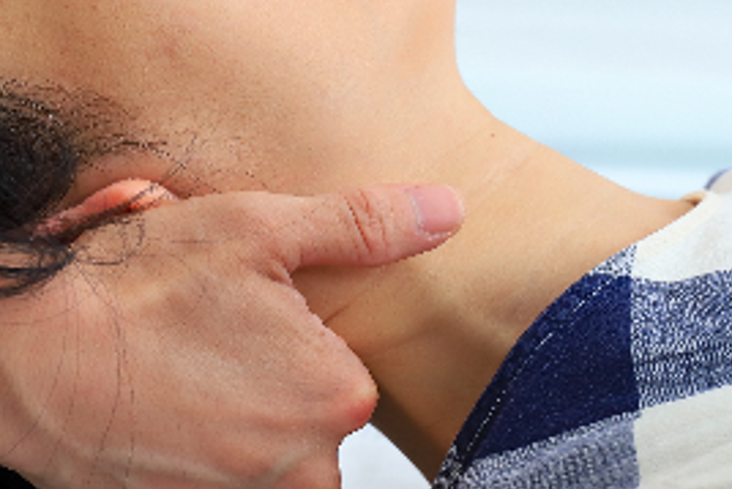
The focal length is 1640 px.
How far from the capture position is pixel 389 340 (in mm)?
979

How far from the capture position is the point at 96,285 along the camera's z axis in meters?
0.83

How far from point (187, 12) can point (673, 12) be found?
155cm

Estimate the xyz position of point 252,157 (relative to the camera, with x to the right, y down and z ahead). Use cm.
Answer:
(-7, -5, 95)

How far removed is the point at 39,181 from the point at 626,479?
364 millimetres

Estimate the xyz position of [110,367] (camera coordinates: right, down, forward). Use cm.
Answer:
(-13, 6, 82)

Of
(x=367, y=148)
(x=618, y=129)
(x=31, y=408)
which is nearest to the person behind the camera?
(x=31, y=408)

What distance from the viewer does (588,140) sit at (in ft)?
6.43

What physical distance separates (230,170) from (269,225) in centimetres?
10

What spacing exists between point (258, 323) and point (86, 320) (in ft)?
0.30

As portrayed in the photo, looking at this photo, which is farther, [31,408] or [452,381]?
[452,381]

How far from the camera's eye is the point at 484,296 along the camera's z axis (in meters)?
0.98

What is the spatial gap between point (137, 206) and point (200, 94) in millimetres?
75

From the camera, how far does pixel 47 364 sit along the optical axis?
81cm

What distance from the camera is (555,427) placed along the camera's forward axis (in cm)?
89

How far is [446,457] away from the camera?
3.13 feet

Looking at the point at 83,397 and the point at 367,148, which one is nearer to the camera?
the point at 83,397

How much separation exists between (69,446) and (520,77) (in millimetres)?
1241

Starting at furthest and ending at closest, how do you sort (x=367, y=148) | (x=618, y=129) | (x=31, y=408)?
1. (x=618, y=129)
2. (x=367, y=148)
3. (x=31, y=408)

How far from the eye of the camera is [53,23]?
0.95m

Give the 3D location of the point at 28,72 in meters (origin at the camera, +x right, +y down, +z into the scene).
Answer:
(-0.20, -0.10, 0.95)

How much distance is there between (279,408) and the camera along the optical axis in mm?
863

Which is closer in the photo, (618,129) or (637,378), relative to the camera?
(637,378)
